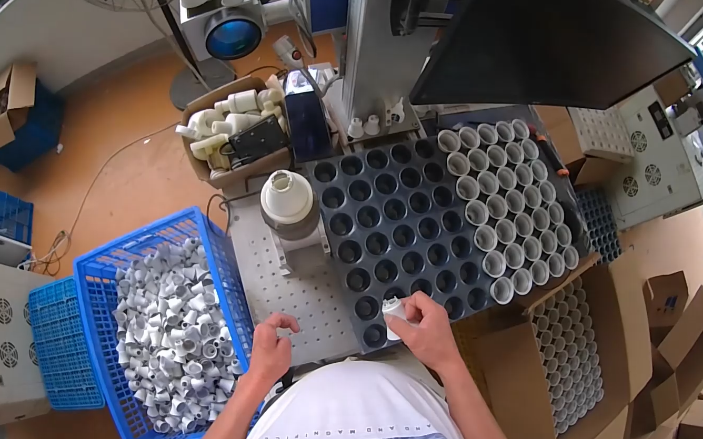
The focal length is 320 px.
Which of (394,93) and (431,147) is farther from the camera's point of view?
(431,147)

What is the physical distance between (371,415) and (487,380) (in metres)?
0.655

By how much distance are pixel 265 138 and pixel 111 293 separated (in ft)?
4.009

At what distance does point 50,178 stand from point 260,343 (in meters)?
2.195

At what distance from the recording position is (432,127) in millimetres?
721

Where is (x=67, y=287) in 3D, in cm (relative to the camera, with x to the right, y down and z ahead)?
(-124.2, 27.7, 98.7)

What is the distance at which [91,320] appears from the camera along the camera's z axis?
0.899 meters

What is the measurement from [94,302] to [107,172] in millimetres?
858

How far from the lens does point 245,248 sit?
63.1cm

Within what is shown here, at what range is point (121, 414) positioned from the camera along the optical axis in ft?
2.708

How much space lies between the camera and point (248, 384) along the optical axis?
1.304 feet

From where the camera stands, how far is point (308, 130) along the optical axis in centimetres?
90.1

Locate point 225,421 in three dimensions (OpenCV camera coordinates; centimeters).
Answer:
(-17.4, 28.4, 36.5)

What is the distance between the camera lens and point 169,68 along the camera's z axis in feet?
5.143

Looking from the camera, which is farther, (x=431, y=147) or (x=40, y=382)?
(x=40, y=382)

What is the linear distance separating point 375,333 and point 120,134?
1842 mm

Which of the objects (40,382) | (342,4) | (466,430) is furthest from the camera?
(40,382)

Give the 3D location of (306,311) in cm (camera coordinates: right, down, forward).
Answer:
(-8.6, 17.9, 60.9)

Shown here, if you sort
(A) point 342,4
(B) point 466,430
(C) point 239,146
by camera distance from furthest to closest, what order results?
(C) point 239,146 > (A) point 342,4 > (B) point 466,430

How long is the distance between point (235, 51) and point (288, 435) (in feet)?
1.661

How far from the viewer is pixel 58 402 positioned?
82.1cm

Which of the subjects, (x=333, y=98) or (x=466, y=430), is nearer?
(x=466, y=430)

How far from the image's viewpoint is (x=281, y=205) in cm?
36.7
